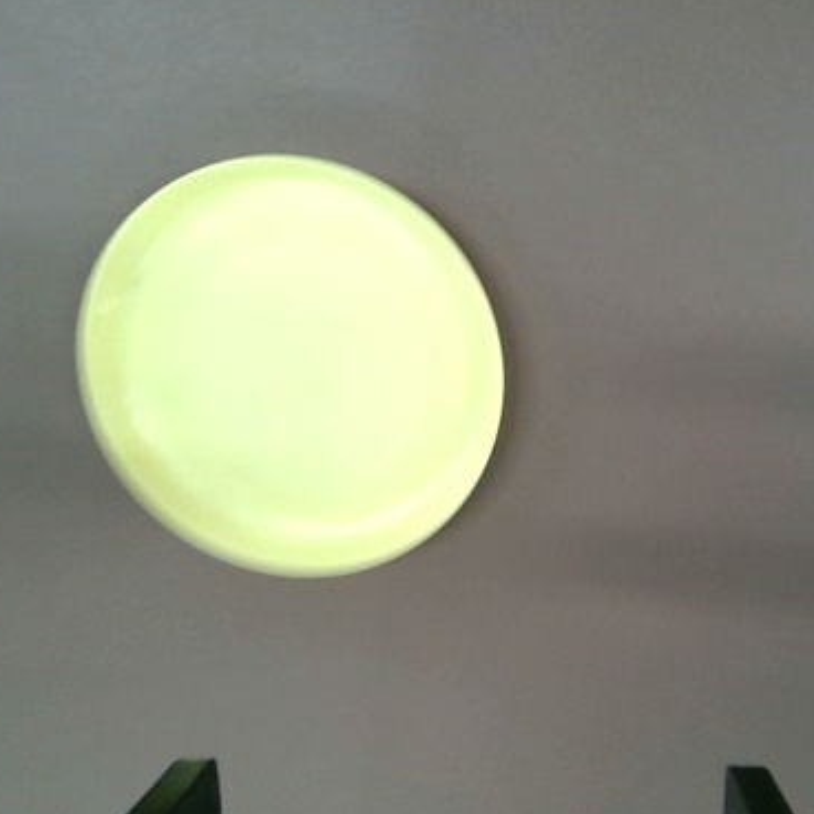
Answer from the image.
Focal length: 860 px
Q: how wide would u say the yellow plate is
(Unit: mm)
A: 188
